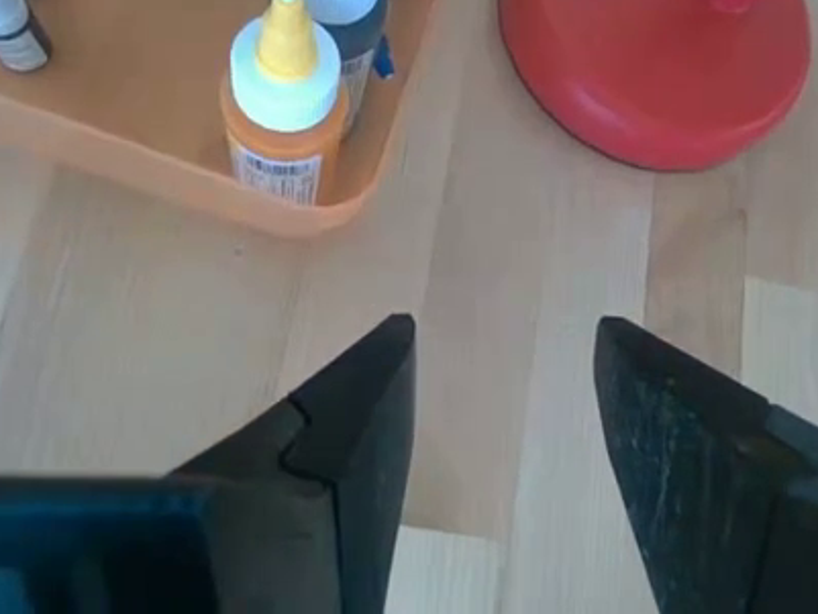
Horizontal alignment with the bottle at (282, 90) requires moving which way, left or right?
left
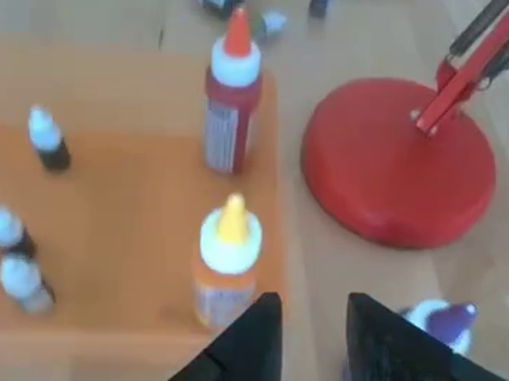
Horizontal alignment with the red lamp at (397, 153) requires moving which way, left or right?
right
